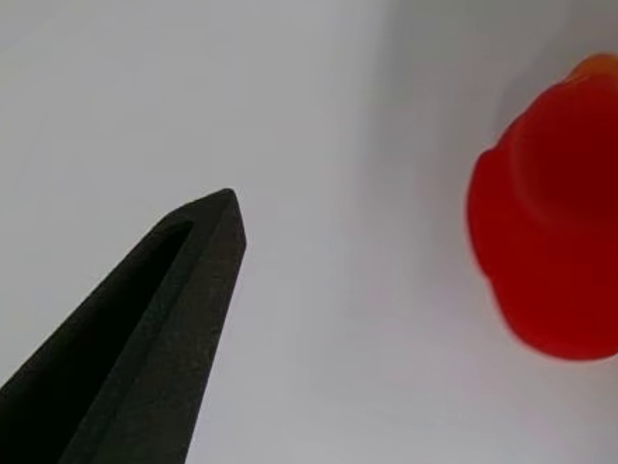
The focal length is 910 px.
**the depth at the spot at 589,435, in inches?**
7.5 inches

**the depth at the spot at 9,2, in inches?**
10.0 inches

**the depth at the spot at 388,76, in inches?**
8.5 inches

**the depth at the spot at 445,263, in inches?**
8.1 inches

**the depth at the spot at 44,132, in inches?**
9.7 inches

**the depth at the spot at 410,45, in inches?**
8.5 inches

